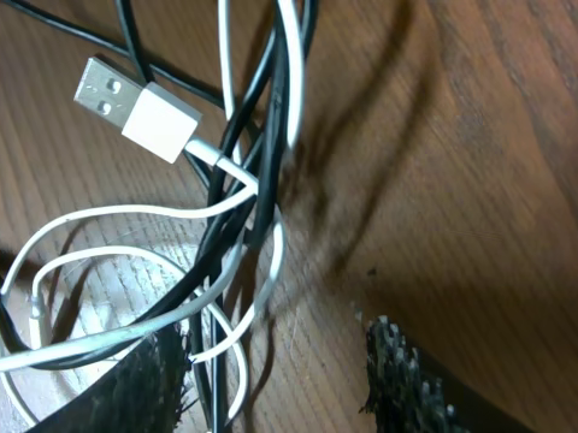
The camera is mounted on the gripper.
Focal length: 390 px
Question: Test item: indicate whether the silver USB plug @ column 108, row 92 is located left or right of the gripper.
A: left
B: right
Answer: A

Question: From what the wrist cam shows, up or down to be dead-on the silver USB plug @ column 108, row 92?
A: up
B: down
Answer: A

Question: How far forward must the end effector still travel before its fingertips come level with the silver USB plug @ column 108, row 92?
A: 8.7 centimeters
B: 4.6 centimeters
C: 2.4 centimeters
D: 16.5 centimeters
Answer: C

